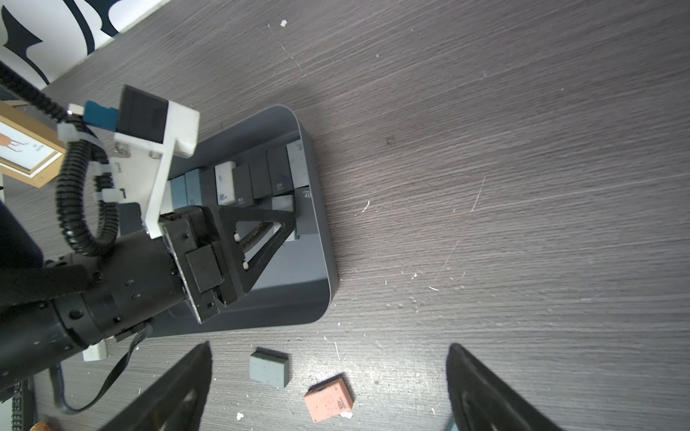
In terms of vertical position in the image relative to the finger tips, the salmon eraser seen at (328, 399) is further down.
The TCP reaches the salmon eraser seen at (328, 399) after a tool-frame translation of 7 mm left, 166 mm down and 74 mm forward.
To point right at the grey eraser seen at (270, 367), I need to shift 71 mm left and 166 mm down.
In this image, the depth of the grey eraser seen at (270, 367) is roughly 263 mm.
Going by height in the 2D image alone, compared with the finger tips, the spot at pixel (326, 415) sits lower.
